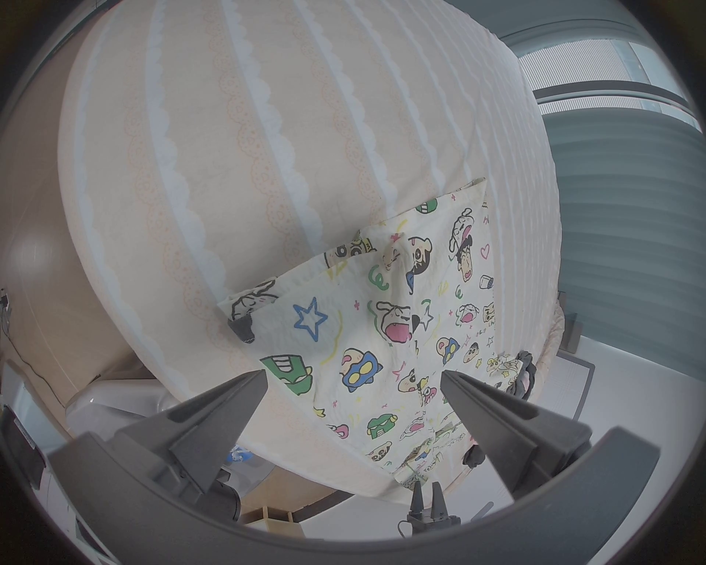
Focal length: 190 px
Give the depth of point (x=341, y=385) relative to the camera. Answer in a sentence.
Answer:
Along the camera's viewing axis, point (x=341, y=385) is 16.0 cm out.
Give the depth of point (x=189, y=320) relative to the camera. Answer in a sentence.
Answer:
Along the camera's viewing axis, point (x=189, y=320) is 10.3 cm out.
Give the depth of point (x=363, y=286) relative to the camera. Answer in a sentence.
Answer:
Along the camera's viewing axis, point (x=363, y=286) is 15.2 cm out.
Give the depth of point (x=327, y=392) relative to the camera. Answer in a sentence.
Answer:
Along the camera's viewing axis, point (x=327, y=392) is 14.3 cm out.
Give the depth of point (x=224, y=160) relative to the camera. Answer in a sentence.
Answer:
Along the camera's viewing axis, point (x=224, y=160) is 9.7 cm out.
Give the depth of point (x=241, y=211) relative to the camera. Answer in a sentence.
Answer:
Along the camera's viewing axis, point (x=241, y=211) is 11.0 cm out.
